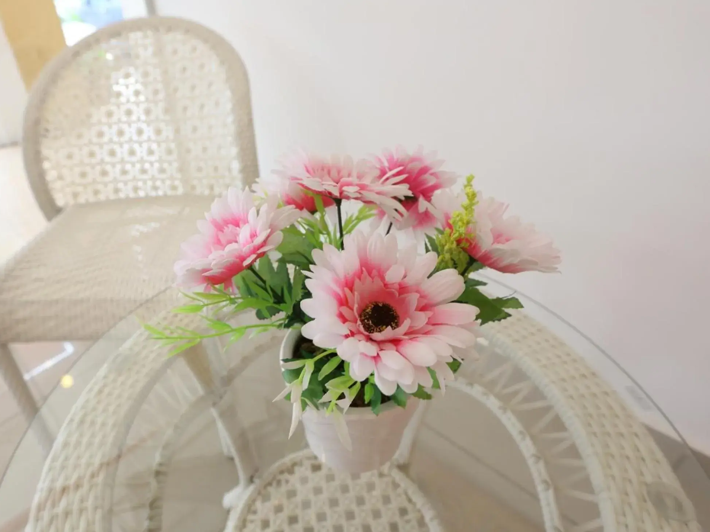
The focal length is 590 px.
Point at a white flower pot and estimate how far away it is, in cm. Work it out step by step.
Position in the image: (359, 429)
Edges: (280, 363), (391, 456)
Span in the image = √((391 - 280)² + (456 - 363)²) = 145 px
True span ≈ 11.2 cm
Distance = focal length × true span / span in the image = 590 × 11.2 / 145 = 45.6 cm
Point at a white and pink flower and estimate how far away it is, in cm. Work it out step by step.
Position in the image: (388, 311)
Edges: (312, 266), (462, 357)
Span in the image = √((462 - 312)² + (357 - 266)²) = 175 px
True span ≈ 10.8 cm
Distance = focal length × true span / span in the image = 590 × 10.8 / 175 = 36.4 cm
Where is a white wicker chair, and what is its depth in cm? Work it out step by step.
Position in the image: (116, 179)
Edges: (8, 388), (197, 24)
Span in the image = √((197 - 8)² + (388 - 24)²) = 410 px
True span ≈ 64.0 cm
Distance = focal length × true span / span in the image = 590 × 64.0 / 410 = 92.1 cm
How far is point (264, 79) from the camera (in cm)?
107.0
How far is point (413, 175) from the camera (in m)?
0.438
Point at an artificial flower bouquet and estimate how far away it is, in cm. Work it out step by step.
Position in the image: (355, 276)
Edges: (180, 286), (557, 262)
Span in the image = √((557 - 180)² + (286 - 262)²) = 378 px
True span ≈ 25.5 cm
Distance = focal length × true span / span in the image = 590 × 25.5 / 378 = 39.8 cm
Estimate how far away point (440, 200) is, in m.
0.428
